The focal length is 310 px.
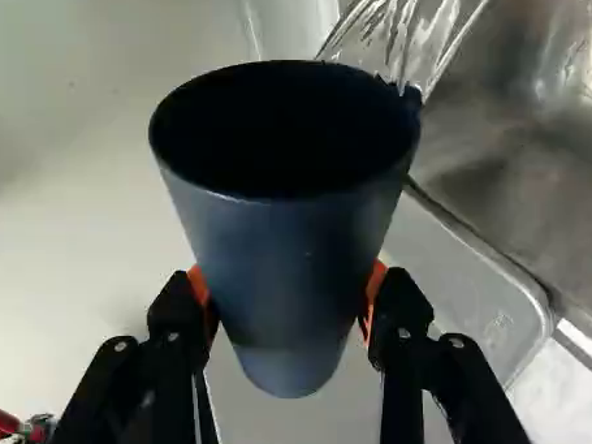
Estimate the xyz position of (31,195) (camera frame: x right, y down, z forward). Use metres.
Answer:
(-0.338, -0.033, 0.381)

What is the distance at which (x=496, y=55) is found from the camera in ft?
1.052

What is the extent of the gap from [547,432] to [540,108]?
344 mm

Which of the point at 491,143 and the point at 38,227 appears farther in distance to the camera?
the point at 38,227

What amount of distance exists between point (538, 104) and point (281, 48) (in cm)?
30.7

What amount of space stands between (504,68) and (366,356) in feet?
1.287

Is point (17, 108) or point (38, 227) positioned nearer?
point (17, 108)

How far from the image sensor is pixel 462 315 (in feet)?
1.213

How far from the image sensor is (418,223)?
36.6 cm

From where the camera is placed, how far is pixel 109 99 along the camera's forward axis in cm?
35.2

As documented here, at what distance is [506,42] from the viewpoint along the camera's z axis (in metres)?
0.315

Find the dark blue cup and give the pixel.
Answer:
[296,229]

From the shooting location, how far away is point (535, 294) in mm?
228

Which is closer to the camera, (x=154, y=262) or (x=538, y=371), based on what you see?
(x=538, y=371)

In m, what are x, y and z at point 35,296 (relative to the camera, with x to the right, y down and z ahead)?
(-0.396, 0.113, 0.462)

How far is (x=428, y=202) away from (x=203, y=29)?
0.320 m

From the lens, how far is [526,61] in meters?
0.333

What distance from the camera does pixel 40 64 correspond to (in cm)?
31.0
